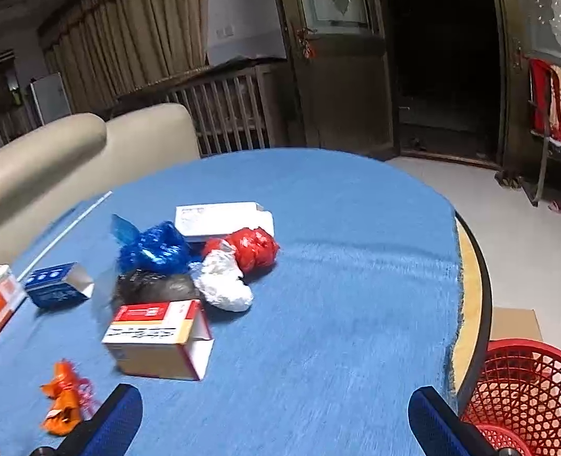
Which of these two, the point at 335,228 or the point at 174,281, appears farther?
the point at 335,228

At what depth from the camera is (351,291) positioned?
30.8 centimetres

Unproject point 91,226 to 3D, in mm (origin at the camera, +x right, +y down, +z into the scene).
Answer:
(-404, -21, 607)

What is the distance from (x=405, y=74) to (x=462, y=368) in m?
3.689

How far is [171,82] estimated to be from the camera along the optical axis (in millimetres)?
2229

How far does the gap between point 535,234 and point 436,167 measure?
3.370 ft

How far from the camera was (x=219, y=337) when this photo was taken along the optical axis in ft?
0.917

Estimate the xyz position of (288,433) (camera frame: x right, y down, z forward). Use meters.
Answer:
(0.006, 0.139, 0.187)

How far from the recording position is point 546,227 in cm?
141.2

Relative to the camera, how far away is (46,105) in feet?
11.074

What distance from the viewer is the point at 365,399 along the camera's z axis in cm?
20.2

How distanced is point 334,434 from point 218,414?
89mm

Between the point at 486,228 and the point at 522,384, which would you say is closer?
the point at 522,384

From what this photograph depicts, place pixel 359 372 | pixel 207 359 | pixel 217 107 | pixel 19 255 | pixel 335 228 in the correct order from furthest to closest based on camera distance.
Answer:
pixel 217 107
pixel 19 255
pixel 335 228
pixel 207 359
pixel 359 372

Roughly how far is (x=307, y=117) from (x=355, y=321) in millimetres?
1816

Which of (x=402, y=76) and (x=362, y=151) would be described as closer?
(x=362, y=151)

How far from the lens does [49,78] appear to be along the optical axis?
3.289 m

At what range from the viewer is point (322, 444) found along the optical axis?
0.176m

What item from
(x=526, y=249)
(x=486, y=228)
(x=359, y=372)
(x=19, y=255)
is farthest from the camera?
(x=486, y=228)

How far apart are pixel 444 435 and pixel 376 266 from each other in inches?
10.79

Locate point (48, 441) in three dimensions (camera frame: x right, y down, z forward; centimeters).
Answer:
(-21.3, 17.9, 18.4)

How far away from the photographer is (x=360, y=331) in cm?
26.1

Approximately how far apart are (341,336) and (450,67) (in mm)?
3662
